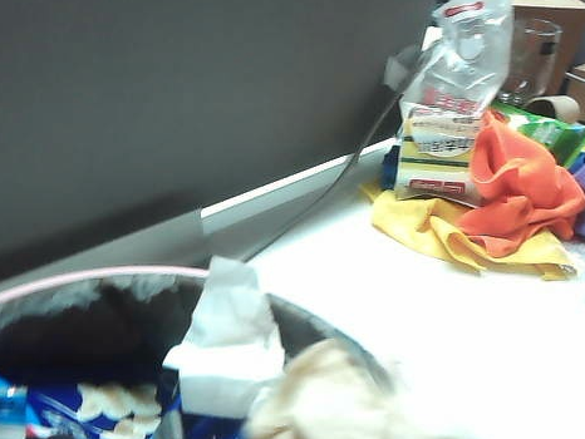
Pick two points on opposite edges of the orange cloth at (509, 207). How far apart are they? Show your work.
Real size ≈ 15.2 cm
Opposite edges: (485, 247), (546, 149)
Size in pixels = sqrt((546 - 485)^2 + (247 - 149)^2) = 115 px
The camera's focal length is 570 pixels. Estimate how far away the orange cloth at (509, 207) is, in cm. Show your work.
Depth = focal length * real size / size in pixels = 570 * 15.2 / 115 = 75.3 cm
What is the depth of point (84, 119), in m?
0.57
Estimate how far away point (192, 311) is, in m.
0.28
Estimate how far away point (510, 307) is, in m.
0.66
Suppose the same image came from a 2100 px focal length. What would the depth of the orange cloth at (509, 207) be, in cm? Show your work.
Depth = focal length * real size / size in pixels = 2100 * 15.2 / 115 = 277.6 cm
